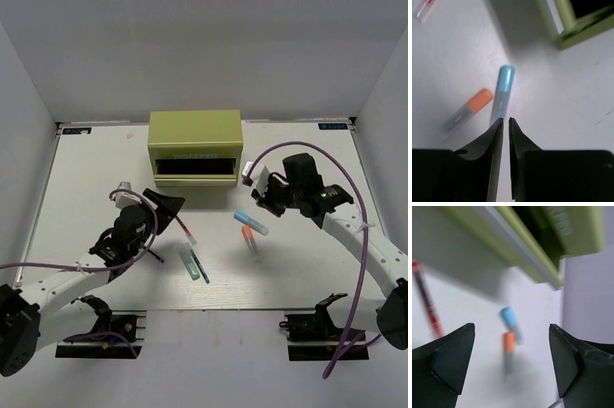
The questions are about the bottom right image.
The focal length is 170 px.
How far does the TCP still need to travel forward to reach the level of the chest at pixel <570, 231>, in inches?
The chest at pixel <570, 231> is 7.0 in ahead.
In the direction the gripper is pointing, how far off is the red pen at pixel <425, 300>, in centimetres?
Still 7.0 cm.
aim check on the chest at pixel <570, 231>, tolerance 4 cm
nope
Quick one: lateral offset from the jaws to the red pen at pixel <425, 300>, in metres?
About 0.122 m left.
